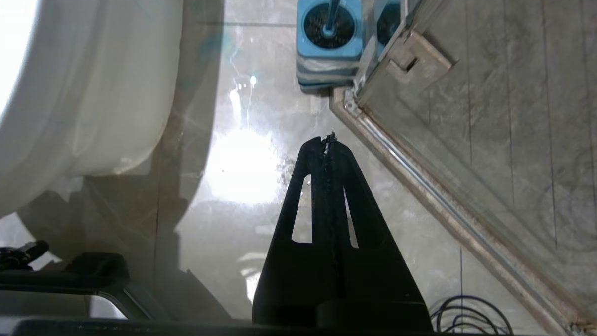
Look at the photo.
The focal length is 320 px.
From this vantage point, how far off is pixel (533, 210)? 23.7 inches.
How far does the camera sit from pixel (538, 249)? 23.6 inches.
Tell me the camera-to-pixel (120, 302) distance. 14.4 inches.
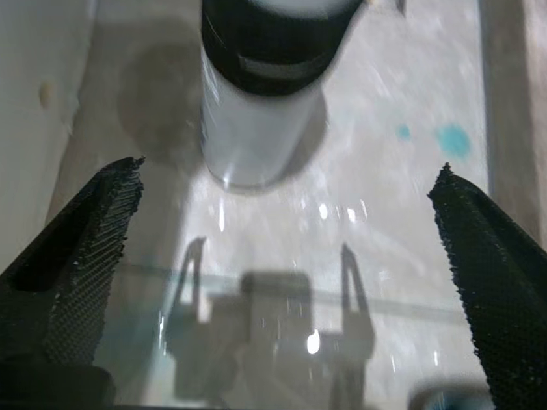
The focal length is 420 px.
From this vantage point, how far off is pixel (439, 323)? 11.4 inches.
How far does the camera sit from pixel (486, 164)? 12.9 inches.
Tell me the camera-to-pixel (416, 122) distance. 12.9 inches.
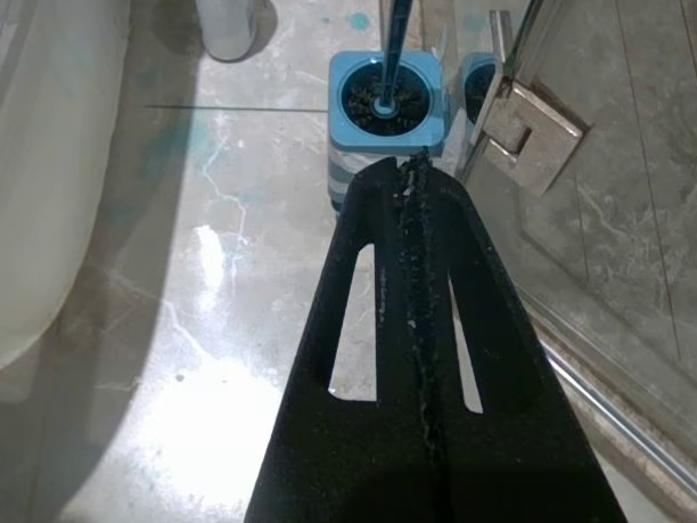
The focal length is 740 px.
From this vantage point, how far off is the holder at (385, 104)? 24.4 inches.
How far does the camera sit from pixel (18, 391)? 27.0 inches.
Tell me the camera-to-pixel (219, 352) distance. 27.8 inches.
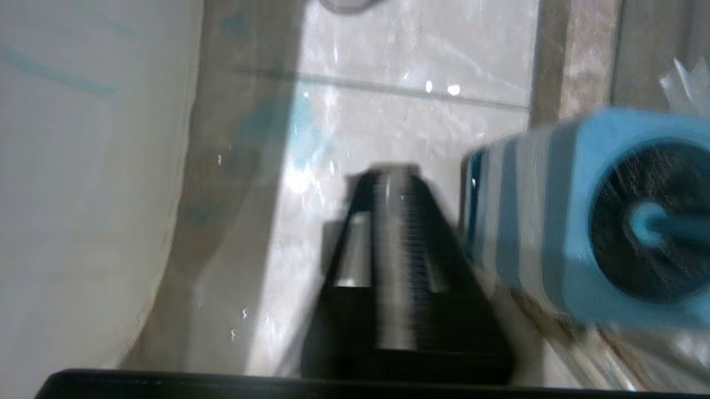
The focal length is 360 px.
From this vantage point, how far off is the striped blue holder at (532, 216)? 8.0 inches.
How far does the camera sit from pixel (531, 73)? 13.3 inches.
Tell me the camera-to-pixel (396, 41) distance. 13.0 inches.
